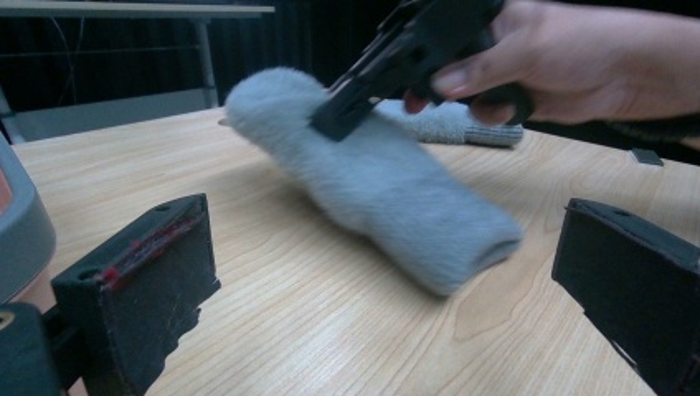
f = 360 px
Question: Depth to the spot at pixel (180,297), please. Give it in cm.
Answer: 7.6 centimeters

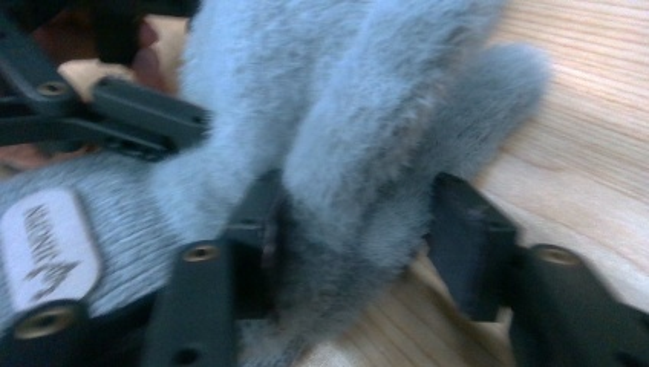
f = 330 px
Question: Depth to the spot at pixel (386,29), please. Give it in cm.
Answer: 7.8 centimeters

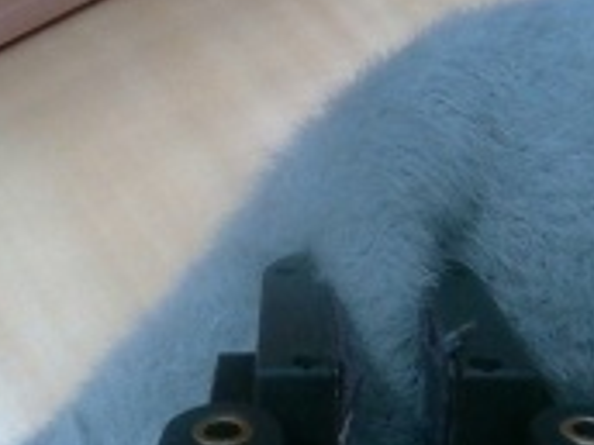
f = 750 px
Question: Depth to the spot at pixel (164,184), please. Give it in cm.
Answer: 20.0 centimeters

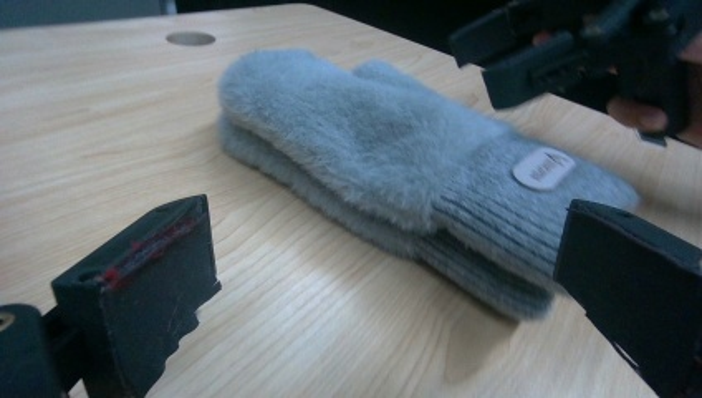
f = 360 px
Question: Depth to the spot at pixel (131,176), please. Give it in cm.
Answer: 20.4 centimeters

